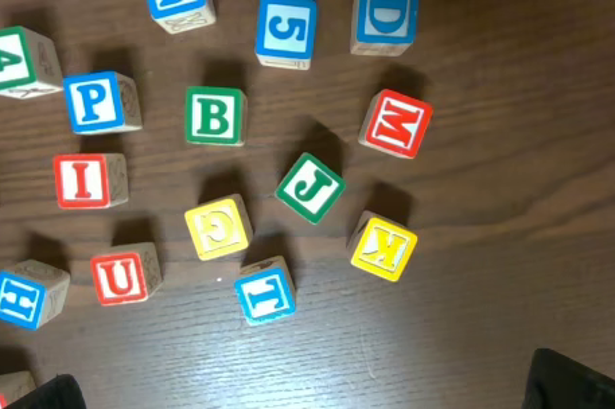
If a vertical line is drawn on the image halfway between the yellow block @ 382,250 and the blue-framed block @ 277,28, is the blue-framed block @ 277,28 to its right or left?
[1] right
[2] left
2
Nudging the green-faced cube @ 15,53 sideways with fingers on its right side in the camera's view: toward the gripper or away from the gripper?
[1] away from the gripper
[2] toward the gripper
1
Which of the green-faced cube @ 15,53 or the blue-framed block @ 277,28 does not have the other one to its right, from the camera's view?
[1] the green-faced cube
[2] the blue-framed block
2
